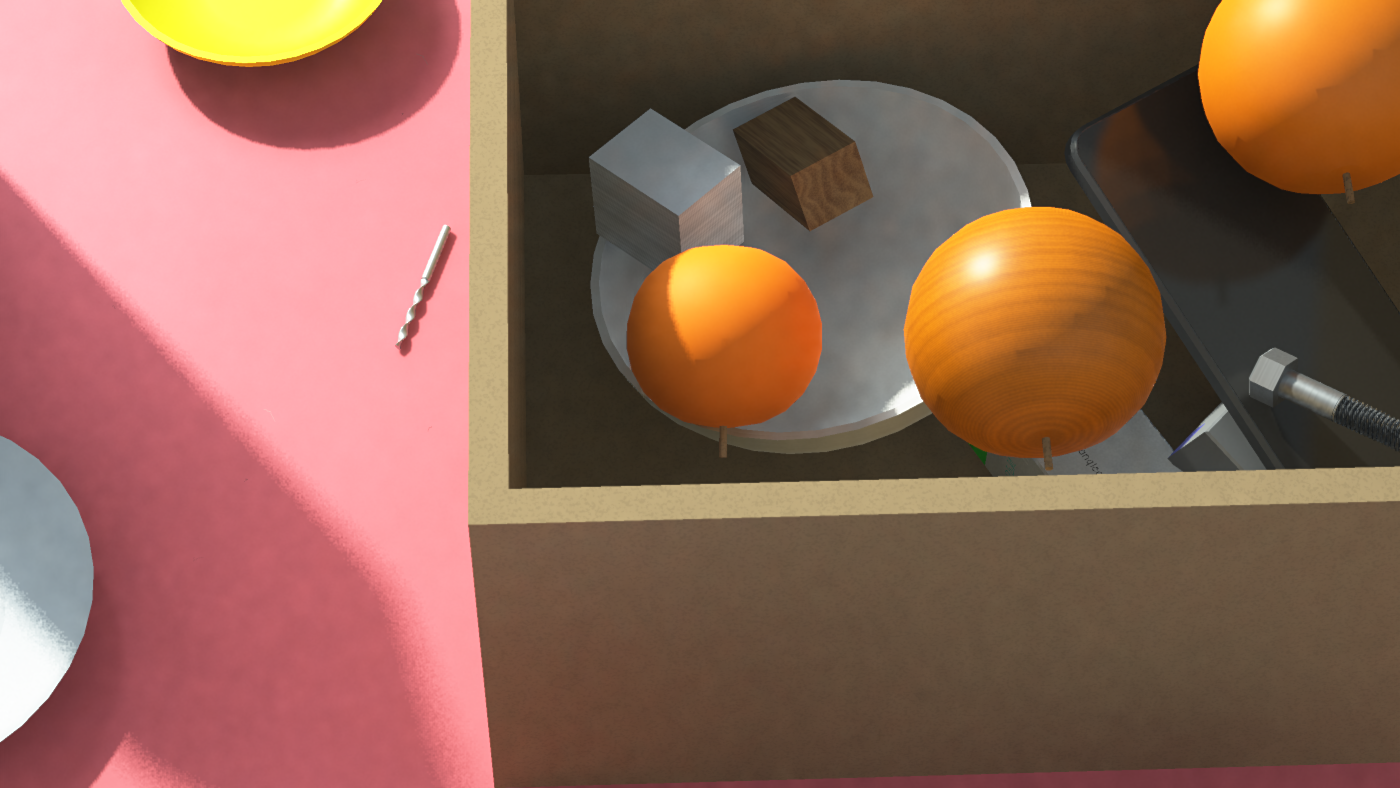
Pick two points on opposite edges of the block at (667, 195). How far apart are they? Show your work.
Real span ≈ 4.7 cm
Endpoints: (630, 255), (702, 142)
Span in pixels = √((702 - 630)² + (255 - 142)²) = 134 px
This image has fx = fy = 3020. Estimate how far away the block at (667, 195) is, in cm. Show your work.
Distance from the camera = focal length × real span / span in pixels = 3020 × 4.7 / 134 = 105.9 cm
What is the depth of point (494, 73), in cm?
93.4
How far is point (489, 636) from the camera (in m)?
0.90
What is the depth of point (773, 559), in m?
0.87
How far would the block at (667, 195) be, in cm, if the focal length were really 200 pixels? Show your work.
Distance from the camera = focal length × real span / span in pixels = 200 × 4.7 / 134 = 7.0 cm
